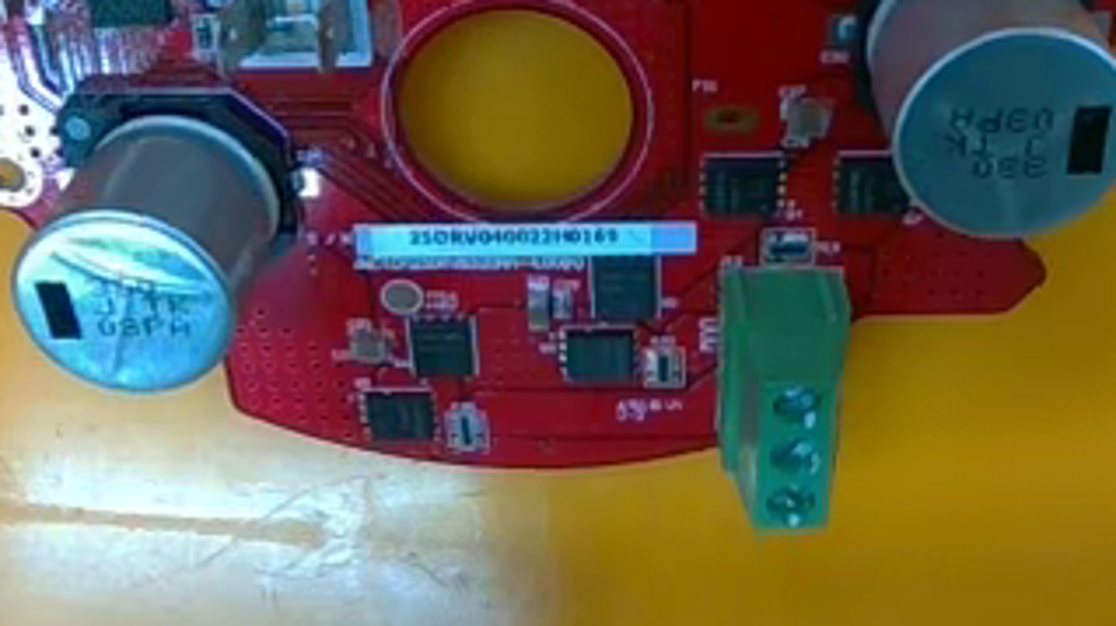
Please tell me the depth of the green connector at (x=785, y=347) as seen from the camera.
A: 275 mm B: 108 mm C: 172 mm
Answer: B
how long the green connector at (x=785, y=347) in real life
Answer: 21 mm
